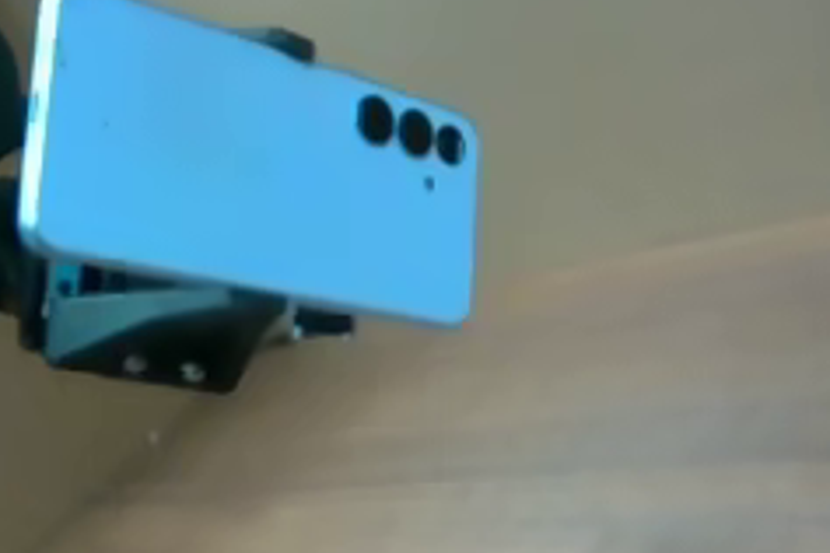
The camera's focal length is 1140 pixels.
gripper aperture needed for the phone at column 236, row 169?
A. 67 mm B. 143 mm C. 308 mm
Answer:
A. 67 mm
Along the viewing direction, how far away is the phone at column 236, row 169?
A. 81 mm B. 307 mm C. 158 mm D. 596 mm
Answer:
B. 307 mm
